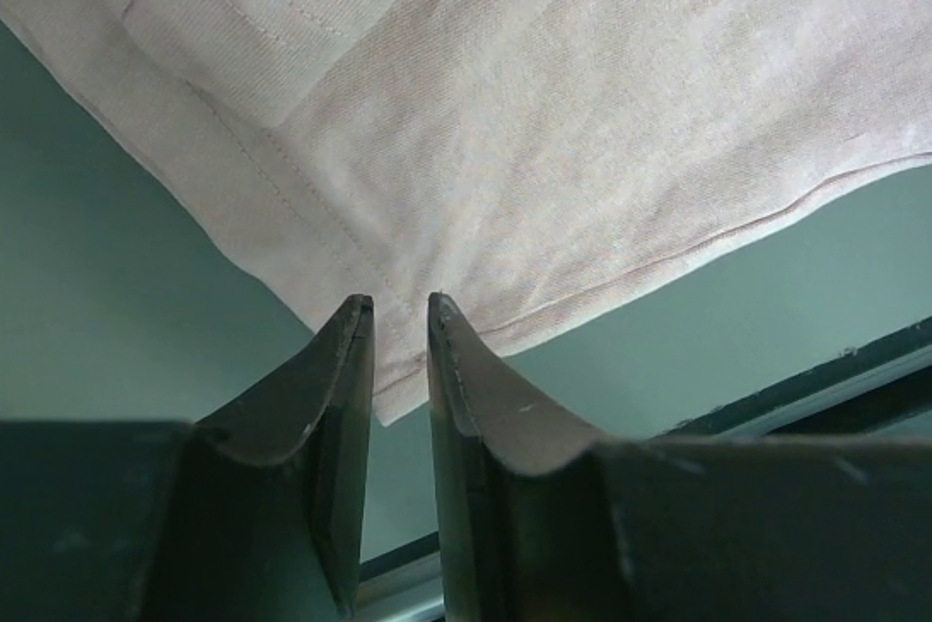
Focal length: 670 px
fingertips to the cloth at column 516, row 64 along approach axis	4 cm.
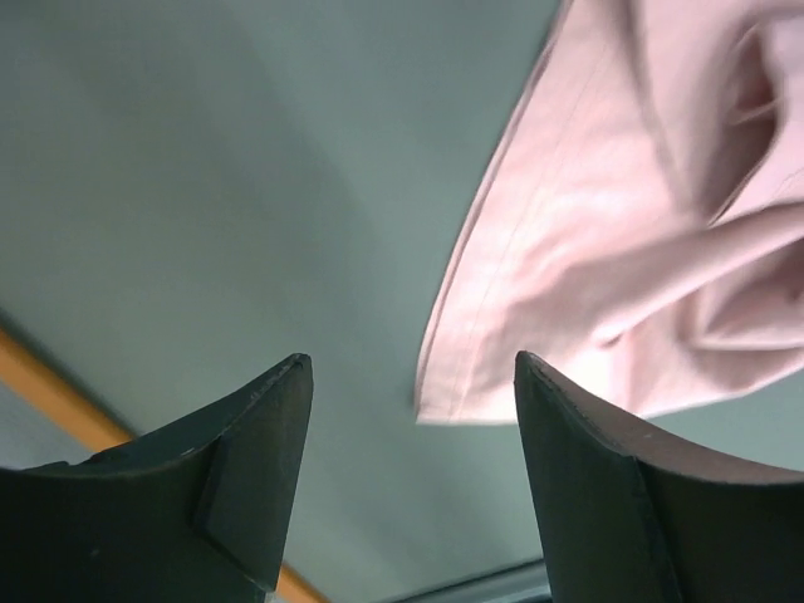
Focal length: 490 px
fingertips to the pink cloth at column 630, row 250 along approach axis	9 cm.
